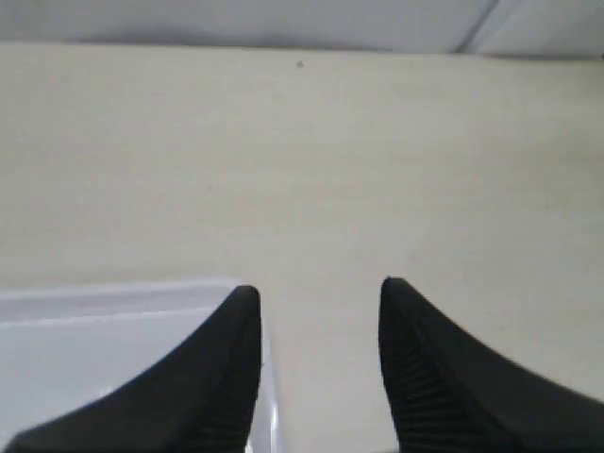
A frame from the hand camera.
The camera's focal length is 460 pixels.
Query: Which one is less deep in the scene, the spot at pixel 287,406 or the spot at pixel 222,164? Return JSON.
Result: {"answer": "spot at pixel 287,406"}
Query: I want to know how far the spot at pixel 436,131 is from the spot at pixel 424,341. I need it in cm. Return JSON.
Result: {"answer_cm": 40.4}
Query: Tell me which of the spot at pixel 436,131 and the spot at pixel 424,341 sits nearer to the lens. Return JSON.
Result: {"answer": "spot at pixel 424,341"}
Query: Checking: how far is the spot at pixel 183,195 from the spot at pixel 222,164? I need it in cm. Return JSON.
Result: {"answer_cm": 4.5}
Query: delta depth the spot at pixel 183,195 vs the spot at pixel 358,376? I need it in cm. Return JSON.
Result: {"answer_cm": 5.7}
Query: I'd like the distance from the camera to the spot at pixel 447,271. I need it in cm. Return JSON.
Result: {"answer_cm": 36.8}
